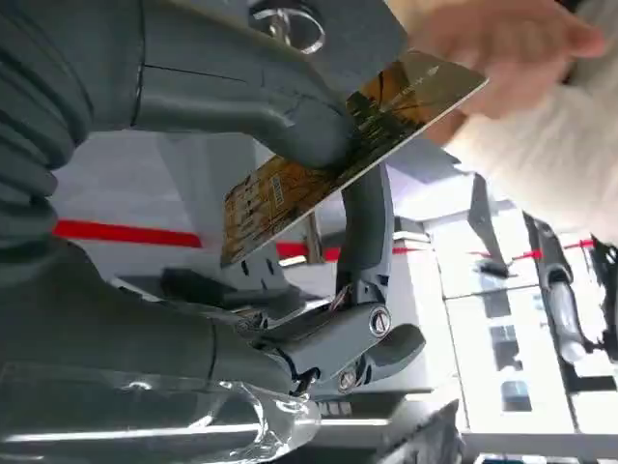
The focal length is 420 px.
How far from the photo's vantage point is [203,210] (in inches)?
44.54

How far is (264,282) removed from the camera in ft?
3.637

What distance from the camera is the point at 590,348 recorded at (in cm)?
145.7

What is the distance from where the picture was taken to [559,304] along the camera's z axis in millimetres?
1500

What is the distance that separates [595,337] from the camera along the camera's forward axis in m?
1.451

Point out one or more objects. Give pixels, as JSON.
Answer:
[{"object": "card", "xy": [375, 144]}]

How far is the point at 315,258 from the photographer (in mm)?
1376
